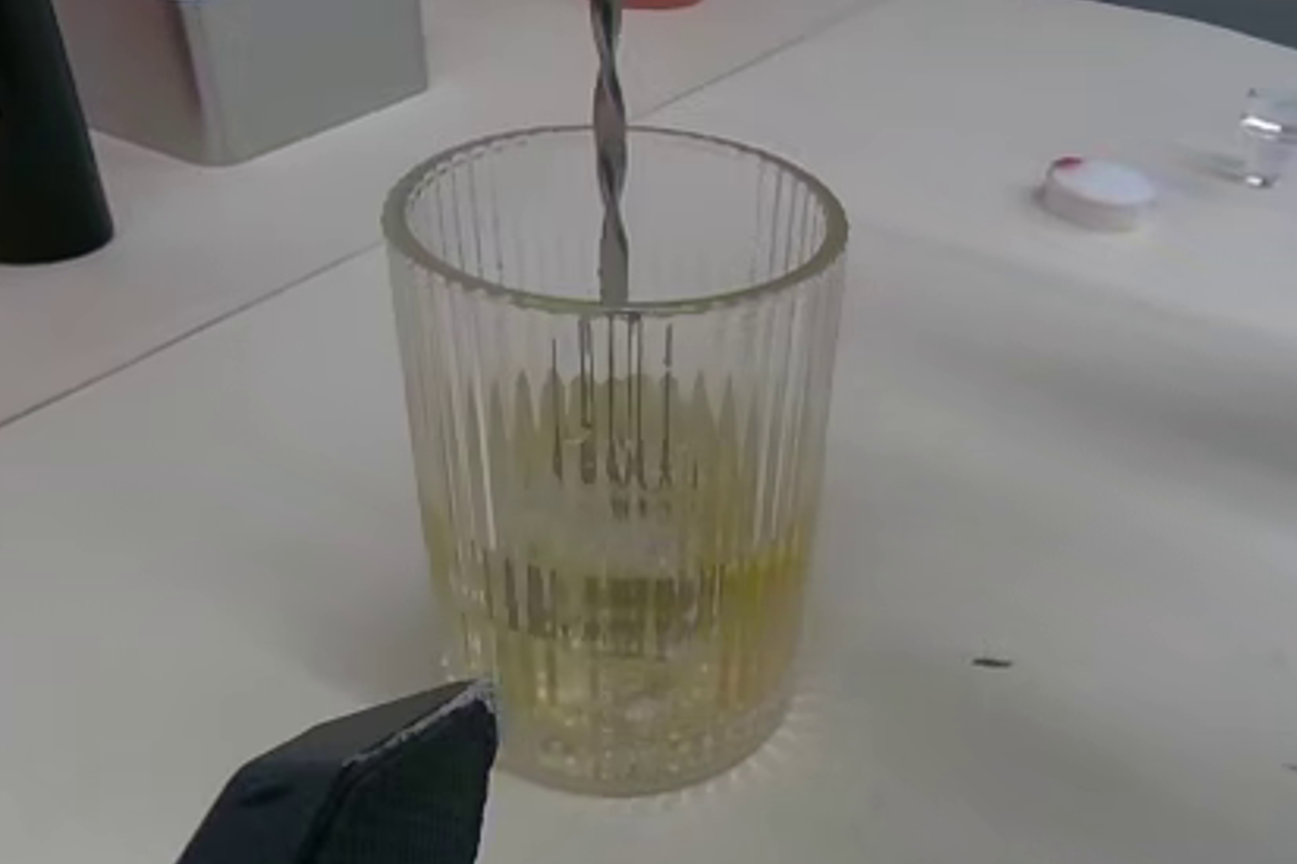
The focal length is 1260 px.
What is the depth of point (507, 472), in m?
0.177
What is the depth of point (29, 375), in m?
0.314
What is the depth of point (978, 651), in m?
0.258
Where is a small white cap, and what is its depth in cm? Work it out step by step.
Pixel: (1094, 193)
Opposite edges: (1045, 177), (1143, 210)
Size in the image = sqrt((1143 - 1045)**2 + (210 - 177)**2) = 103 px
Physical size ~ 3.6 cm
Depth = focal length * physical size / size in the image = 1260 * 3.6 / 103 = 44.0 cm
